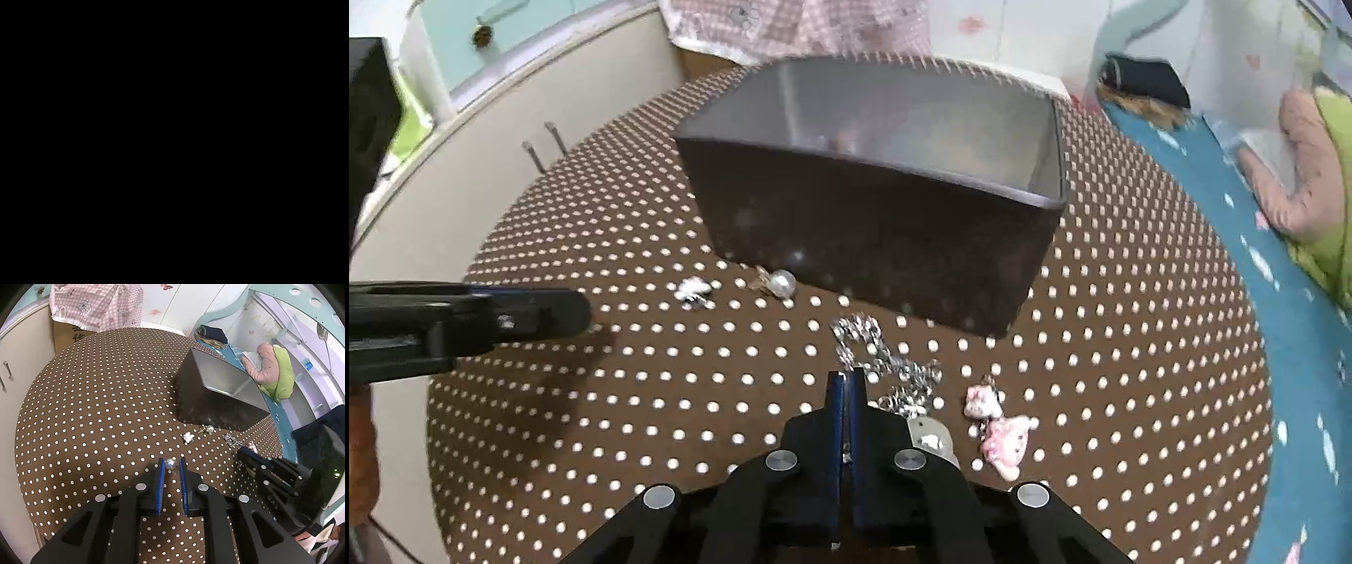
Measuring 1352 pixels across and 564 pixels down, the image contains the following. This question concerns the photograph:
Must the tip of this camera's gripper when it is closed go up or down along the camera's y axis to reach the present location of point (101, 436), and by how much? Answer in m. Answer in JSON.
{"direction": "up", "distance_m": 0.026}

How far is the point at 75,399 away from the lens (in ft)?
0.452

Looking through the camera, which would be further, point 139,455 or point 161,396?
point 161,396

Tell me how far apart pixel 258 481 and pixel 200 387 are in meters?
0.132

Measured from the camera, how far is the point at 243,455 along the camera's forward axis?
17.4 centimetres

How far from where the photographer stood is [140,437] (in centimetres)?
15.2

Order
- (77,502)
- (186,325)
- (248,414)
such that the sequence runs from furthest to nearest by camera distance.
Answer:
1. (186,325)
2. (248,414)
3. (77,502)

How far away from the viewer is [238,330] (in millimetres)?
1229

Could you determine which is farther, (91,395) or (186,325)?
(186,325)

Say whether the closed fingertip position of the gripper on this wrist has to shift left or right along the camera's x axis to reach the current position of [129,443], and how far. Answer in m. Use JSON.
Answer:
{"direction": "left", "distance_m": 0.049}

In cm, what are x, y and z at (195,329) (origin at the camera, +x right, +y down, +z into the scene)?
(26.1, -113.9, 120.3)

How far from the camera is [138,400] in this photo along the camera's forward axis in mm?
175

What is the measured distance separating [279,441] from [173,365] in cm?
33.6

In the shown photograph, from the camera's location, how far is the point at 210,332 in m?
1.096

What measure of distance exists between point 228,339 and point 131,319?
4.119 ft

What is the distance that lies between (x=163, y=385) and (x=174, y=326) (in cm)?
150.2

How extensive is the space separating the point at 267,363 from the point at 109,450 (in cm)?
156.8

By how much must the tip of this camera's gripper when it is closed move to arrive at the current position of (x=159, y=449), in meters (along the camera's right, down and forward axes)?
(-0.016, -0.010, 0.023)

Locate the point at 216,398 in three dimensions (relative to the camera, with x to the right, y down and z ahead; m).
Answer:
(0.049, -0.034, 0.142)

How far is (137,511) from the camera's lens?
0.200 feet

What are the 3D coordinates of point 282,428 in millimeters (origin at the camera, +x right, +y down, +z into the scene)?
(1095, 1, 1005)

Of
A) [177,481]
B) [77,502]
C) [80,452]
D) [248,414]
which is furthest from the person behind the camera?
[248,414]

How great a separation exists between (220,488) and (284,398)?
5.233 ft

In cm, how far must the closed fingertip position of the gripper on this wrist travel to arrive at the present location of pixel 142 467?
3.4

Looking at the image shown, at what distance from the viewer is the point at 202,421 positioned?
0.607ft

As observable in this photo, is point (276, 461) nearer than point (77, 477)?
No

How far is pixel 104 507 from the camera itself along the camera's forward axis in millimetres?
60
